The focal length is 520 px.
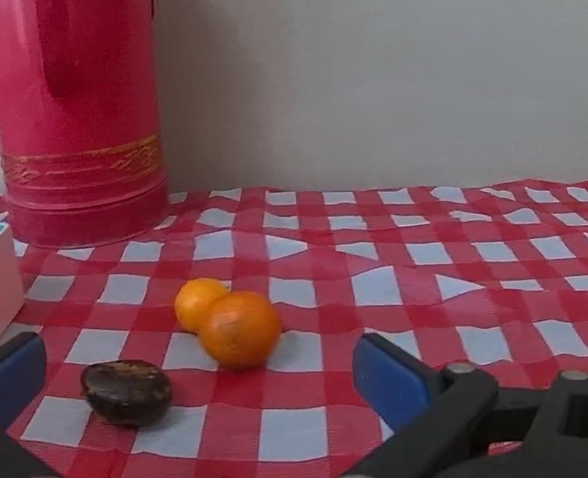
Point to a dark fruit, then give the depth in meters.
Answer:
(127, 393), 0.210 meters

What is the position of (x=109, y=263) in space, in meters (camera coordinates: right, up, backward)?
(-0.136, -0.019, -0.376)

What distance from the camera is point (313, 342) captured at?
0.959 feet

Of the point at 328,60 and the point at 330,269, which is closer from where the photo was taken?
the point at 330,269

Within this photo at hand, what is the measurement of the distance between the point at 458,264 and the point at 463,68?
23.9 cm

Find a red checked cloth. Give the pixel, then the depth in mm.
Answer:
(499,301), 317 mm

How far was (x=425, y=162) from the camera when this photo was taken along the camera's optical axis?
545 millimetres

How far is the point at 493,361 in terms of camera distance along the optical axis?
0.889ft

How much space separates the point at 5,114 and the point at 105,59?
0.097m

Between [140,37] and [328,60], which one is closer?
[140,37]

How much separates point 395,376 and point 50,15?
0.322 meters

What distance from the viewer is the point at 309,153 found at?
1.760 ft

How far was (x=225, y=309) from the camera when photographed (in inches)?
10.12

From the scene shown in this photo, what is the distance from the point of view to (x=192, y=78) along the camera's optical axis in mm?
502

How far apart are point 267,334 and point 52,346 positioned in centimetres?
12.8

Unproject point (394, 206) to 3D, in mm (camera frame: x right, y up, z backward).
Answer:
(94, 30, -485)

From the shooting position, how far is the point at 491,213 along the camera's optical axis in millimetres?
461

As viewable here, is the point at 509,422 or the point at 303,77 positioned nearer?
the point at 509,422

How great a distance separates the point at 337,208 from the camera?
47.6 cm
